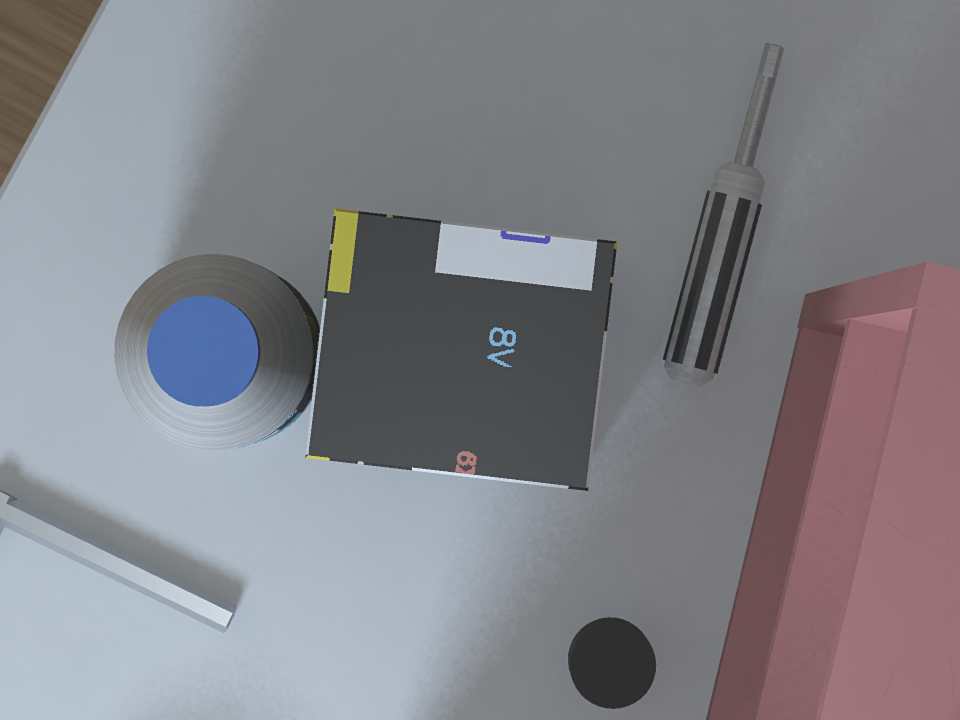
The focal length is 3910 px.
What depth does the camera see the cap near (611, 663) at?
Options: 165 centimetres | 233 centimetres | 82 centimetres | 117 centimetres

117 centimetres

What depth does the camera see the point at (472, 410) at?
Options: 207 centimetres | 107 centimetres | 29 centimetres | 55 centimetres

107 centimetres

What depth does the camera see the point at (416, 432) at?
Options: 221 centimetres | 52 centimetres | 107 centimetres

107 centimetres

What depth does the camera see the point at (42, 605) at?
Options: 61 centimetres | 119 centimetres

119 centimetres

